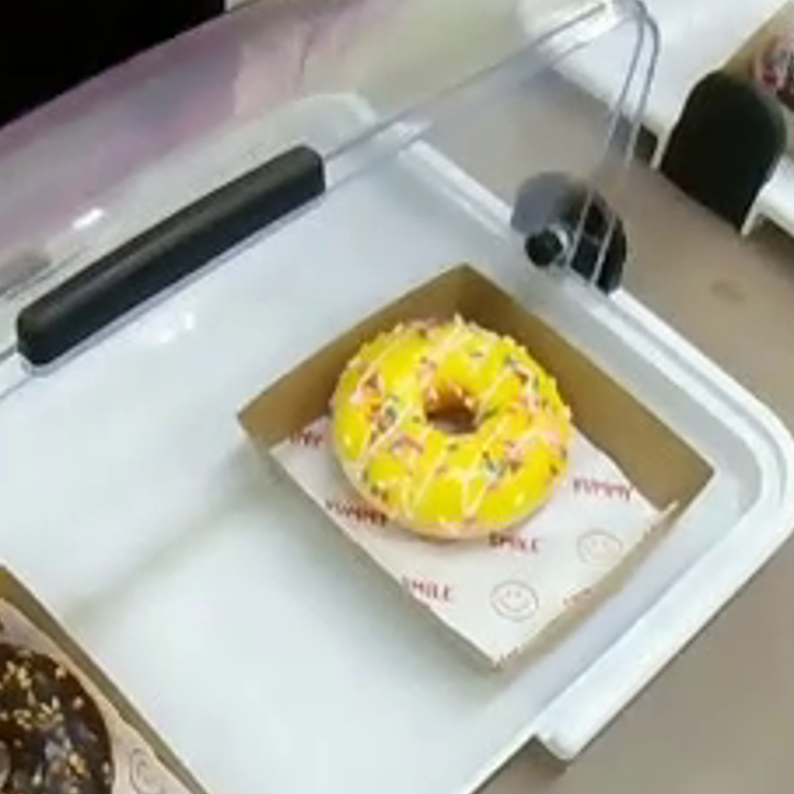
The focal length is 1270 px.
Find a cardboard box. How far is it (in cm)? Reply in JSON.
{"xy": [543, 578], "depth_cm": 49.0}
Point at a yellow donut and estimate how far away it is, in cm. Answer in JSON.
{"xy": [449, 428], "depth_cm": 51.0}
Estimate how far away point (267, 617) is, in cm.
46.9
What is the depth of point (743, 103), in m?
0.556
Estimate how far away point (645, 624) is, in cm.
46.2
